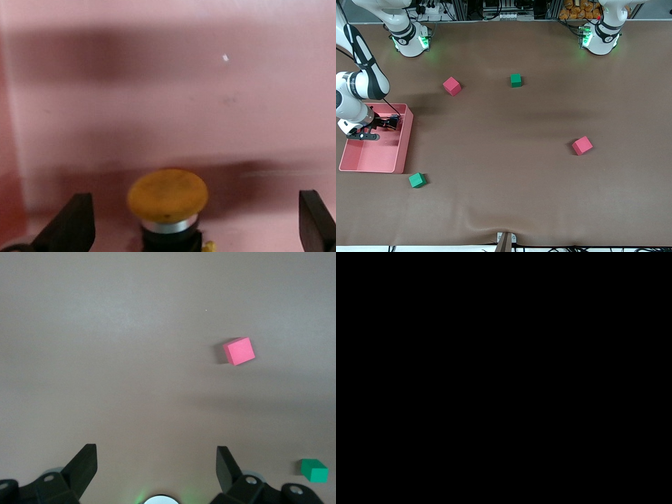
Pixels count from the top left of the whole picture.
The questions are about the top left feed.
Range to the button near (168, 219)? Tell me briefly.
I'd say 161 millimeters.

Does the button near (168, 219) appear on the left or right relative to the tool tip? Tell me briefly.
Left, I think.

